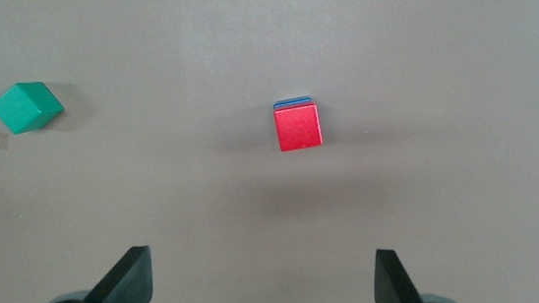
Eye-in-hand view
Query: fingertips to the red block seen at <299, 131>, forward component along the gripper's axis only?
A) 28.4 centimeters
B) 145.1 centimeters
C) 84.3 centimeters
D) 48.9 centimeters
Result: A
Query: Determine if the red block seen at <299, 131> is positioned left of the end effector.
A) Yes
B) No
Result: B
